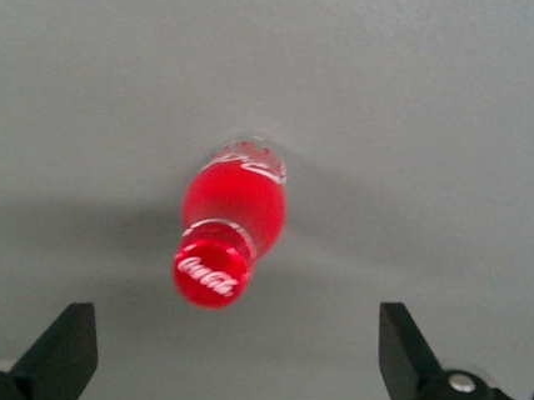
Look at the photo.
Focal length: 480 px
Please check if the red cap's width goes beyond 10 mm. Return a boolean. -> True
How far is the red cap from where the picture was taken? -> Maybe 150 mm.
